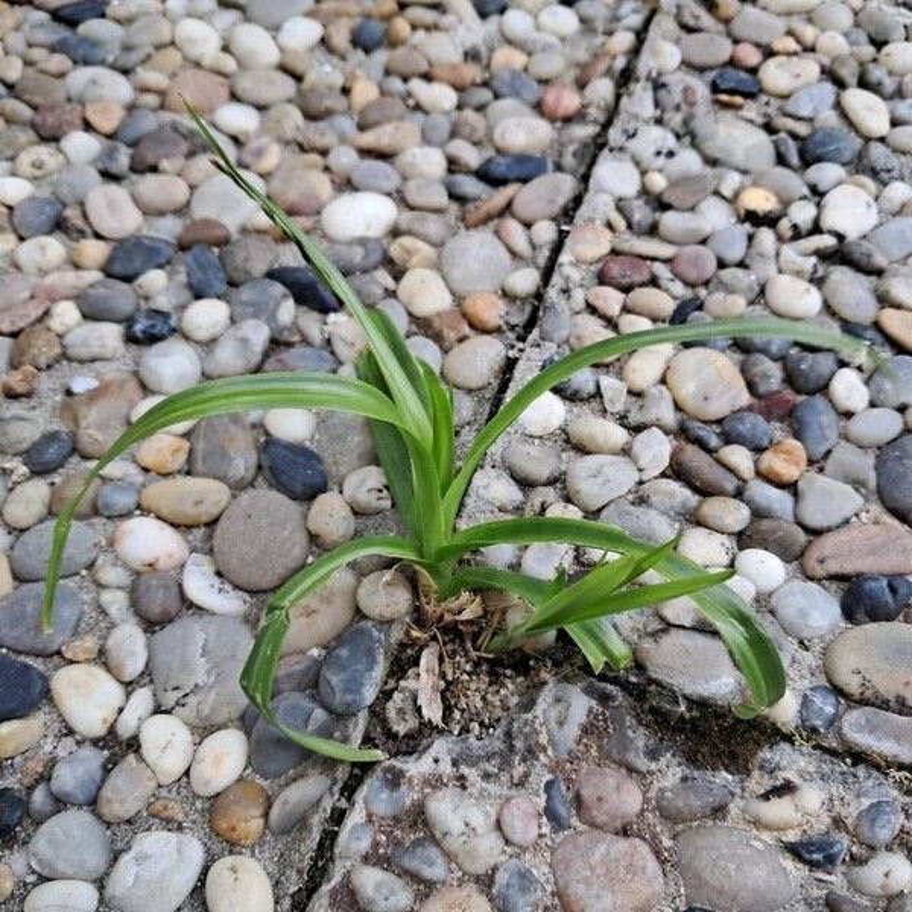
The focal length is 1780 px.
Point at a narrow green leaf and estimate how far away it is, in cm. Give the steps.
Pixel: (627, 348)
Edge pixels: (444, 497), (848, 336)
Size in the image = √((848 − 444)² + (497 − 336)²) = 435 px
True size ≈ 13.5 cm
Depth = focal length × true size ÷ size in the image = 1780 × 13.5 ÷ 435 = 55.2 cm
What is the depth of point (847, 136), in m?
0.743
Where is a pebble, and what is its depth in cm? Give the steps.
Pixel: (201, 668)
Edge pixels: (199, 724), (201, 616)
Size in the image = √((201 − 199)² + (724 − 616)²) = 108 px
True size ≈ 3.6 cm
Depth = focal length × true size ÷ size in the image = 1780 × 3.6 ÷ 108 = 59.3 cm
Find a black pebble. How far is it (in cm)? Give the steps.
Pixel: (514, 167)
Edge pixels: (476, 172), (554, 164)
Size in the image = √((554 − 476)² + (172 − 164)²) = 78 px
True size ≈ 3.2 cm
Depth = focal length × true size ÷ size in the image = 1780 × 3.2 ÷ 78 = 73.0 cm
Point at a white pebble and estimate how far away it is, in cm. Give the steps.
Pixel: (87, 698)
Edge pixels: (63, 668), (110, 727)
Size in the image = √((110 − 63)² + (727 − 668)²) = 75 px
True size ≈ 2.5 cm
Depth = focal length × true size ÷ size in the image = 1780 × 2.5 ÷ 75 = 59.3 cm
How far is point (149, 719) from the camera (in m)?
0.578
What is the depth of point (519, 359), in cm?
67.2
